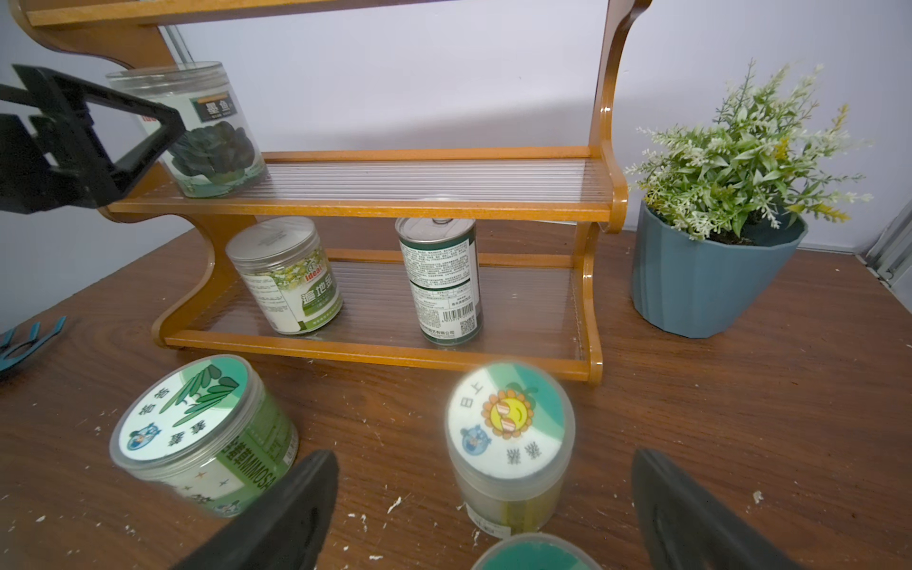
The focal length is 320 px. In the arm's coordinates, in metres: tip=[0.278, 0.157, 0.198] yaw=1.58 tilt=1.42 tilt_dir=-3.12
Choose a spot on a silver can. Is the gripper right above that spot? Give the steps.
Silver can: at (440, 280)
Going straight down, the gripper lands: below the image
Error right in the image: about -0.037 m
Error up in the image: about 0.197 m
Image right, in the arm's axes = (cos(yaw), sin(yaw)) = (cos(1.58), sin(1.58)) = (-0.009, 1.000)
Image up, in the arm's axes = (-sin(yaw), cos(yaw)) = (-1.000, -0.009)
Move = error right * image right + error up * image up = -0.037 * (-0.009, 1.000) + 0.197 * (-1.000, -0.009) = (-0.197, -0.039) m
New position = tip + move = (0.278, 0.157) + (-0.197, -0.039) = (0.081, 0.118) m
Distance to move = sqrt((-0.197)^2 + (-0.039)^2) = 0.201 m
Lined up (within 0.02 m)? 0.201 >= 0.02, so no
